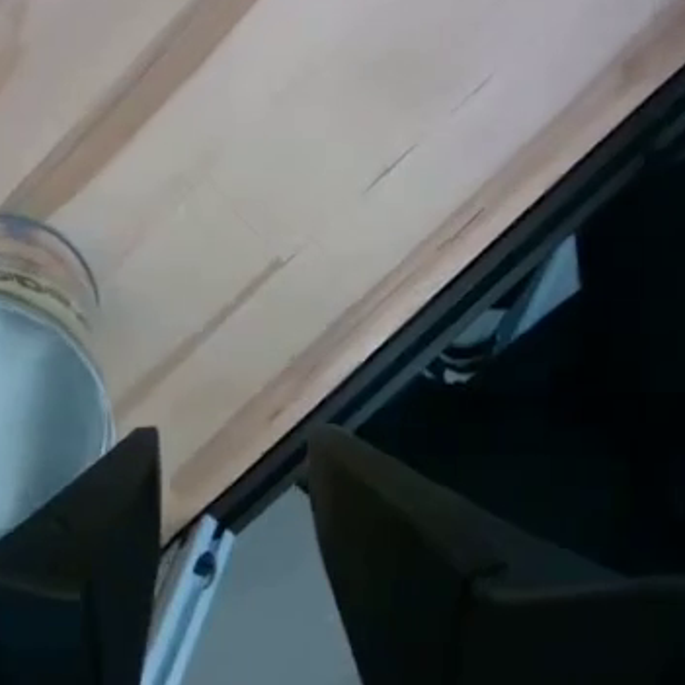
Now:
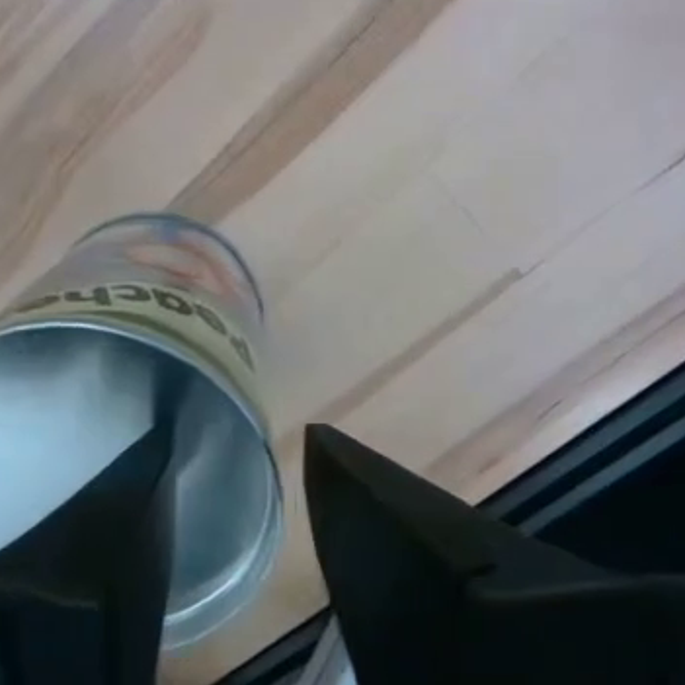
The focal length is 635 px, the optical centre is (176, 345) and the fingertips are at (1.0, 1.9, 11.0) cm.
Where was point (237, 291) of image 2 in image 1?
[74, 277]
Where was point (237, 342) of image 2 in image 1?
[80, 317]
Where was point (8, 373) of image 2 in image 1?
out of view
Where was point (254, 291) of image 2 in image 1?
[89, 277]
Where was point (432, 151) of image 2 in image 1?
[211, 162]
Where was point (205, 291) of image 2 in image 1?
[51, 276]
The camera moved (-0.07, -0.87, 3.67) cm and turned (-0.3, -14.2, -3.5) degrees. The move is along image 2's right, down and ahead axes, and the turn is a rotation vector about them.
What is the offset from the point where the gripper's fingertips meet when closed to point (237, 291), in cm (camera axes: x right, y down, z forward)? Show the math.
In image 1: (74, 277)
Lens distortion: small
With the camera's turn undone = (74, 277) rotated by (0.3, 14.2, 3.5) degrees = (237, 273)
Parallax in y = 273 - 291 = -18 px
Pixels from centre = 273 - 345 = -72 px
Depth = (focal length * move down - pixels from centre * move ahead) / parallax = (635 * (-0.87) - (-72) * 3.67) / (-18) = (-552.45 - (-264.24)) / (-18) = -288.21 / (-18) = 16.0 cm
Right of the camera = (x - centre x) * depth / focal length = (237 - 176) * 16.0 / 635 = 1.5 cm
Down from the camera = (y - centre y) * depth / focal length = (291 - 345) * 16.0 / 635 = -1.4 cm
From the fingertips = (right, down, depth) - fingertips = (1.5, -1.4, 16.0) - (1.0, 1.9, 11.0) = (0.5, -3.3, 5.0) cm
Is that point where the fingertips would close? no
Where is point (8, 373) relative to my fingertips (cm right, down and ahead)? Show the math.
In image 1: out of view, so can't triangulate
Depth by eye ≈ 10.6 cm
Right of the camera = (x - centre x) * depth / focal length = (8 - 176) * 10.6 / 635 = -2.8 cm
Down from the camera = (y - centre y) * depth / focal length = (373 - 345) * 10.6 / 635 = 0.5 cm
From the fingertips = (right, down, depth) - fingertips = (-2.8, 0.5, 10.6) - (1.0, 1.9, 11.0) = (-3.8, -1.4, -0.4) cm
Is that point where the fingertips would close? maybe
